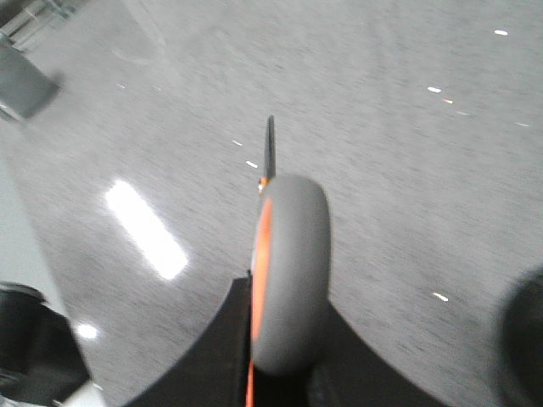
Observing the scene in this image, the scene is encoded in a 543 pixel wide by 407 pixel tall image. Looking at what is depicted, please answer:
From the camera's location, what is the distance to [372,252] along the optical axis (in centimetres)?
36.7

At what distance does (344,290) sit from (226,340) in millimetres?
289

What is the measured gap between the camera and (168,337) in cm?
38.9

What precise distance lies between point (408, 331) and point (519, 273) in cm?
9.4

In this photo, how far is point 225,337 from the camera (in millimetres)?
82

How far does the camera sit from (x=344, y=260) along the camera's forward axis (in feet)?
1.219

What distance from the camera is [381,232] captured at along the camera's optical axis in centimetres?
37.4

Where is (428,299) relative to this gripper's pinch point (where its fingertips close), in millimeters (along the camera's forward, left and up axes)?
(212, -121, -51)

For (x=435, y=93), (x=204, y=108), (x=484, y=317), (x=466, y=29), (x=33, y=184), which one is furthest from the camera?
(x=33, y=184)

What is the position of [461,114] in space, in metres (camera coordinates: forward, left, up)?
(0.413, -0.185, 0.079)

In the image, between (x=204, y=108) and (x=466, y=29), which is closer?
(x=466, y=29)

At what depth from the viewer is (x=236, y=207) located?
44.8 cm

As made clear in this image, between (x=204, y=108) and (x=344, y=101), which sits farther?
(x=204, y=108)

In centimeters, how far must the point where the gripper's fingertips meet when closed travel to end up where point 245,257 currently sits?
29.4

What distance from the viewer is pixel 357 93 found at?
47.9cm

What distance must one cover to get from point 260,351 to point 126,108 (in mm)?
622

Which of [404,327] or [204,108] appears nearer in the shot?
[404,327]

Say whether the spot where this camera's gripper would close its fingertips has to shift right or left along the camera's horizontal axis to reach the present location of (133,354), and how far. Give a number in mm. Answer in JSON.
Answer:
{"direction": "left", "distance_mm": 133}

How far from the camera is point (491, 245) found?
335mm

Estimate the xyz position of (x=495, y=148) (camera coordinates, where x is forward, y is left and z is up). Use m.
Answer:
(0.380, -0.201, 0.042)

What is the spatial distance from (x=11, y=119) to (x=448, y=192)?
0.740m

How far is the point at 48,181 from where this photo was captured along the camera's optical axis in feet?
1.958

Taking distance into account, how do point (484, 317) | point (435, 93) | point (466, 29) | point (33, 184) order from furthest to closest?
point (33, 184) → point (466, 29) → point (435, 93) → point (484, 317)

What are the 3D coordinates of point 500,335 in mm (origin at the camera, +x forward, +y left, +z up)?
(298, -160, -100)

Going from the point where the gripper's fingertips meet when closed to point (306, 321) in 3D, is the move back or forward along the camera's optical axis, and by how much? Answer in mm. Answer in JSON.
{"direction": "back", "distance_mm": 52}

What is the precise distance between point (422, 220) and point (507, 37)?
0.779 ft

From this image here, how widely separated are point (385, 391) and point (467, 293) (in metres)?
0.293
